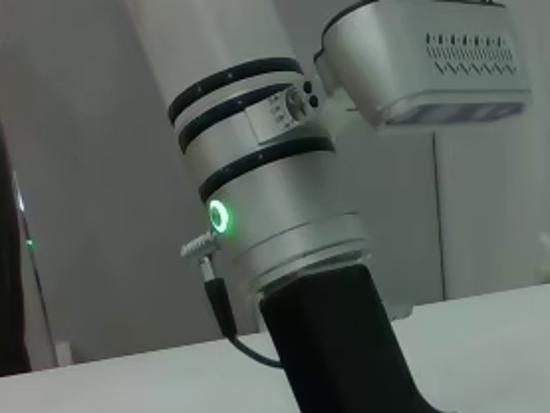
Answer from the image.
[INFO] the spot at (211, 149) distance to camera: 442 mm.
[INFO] the spot at (173, 44) observed depth: 452 mm.
[INFO] the spot at (475, 344) camera depth: 704 mm.
[INFO] viewer distance to the spot at (98, 284): 1950 mm.
[INFO] far object the spot at (259, 175) vs the spot at (28, 382): The spot at (28, 382).
[INFO] the spot at (62, 34) camera distance: 1810 mm.
[INFO] straight-line distance the spot at (211, 149) to the spot at (475, 344): 314 mm.
